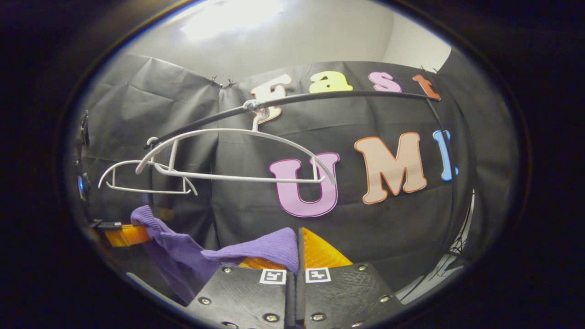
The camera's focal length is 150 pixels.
* **the point at x=217, y=151 compared to the point at x=290, y=225, nearer:** point at x=290, y=225
* **estimated depth of the point at x=373, y=87 (centimeters):** 61.4
* **real distance the point at x=217, y=151 to the point at x=290, y=225 (centimeters):** 55.6
* **measured distance the point at x=322, y=131 to the point at x=214, y=244 (centimeters):** 78.6
* **nearer of the point at x=236, y=116 and the point at x=322, y=131:** point at x=322, y=131
* **the point at x=210, y=96 depth (centimeters):** 72.3
